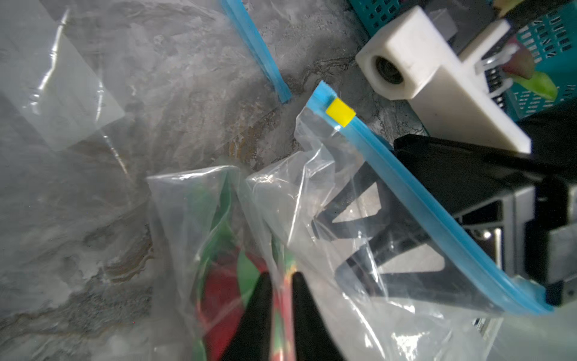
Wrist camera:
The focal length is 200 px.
How much should the end effector move right or left, up or down, and forward or back to get to the blue zip strip at (273, 73)? (in centimetres)

left: 1.1 centimeters, up: 7.8 centimeters, forward: 16.4 centimeters

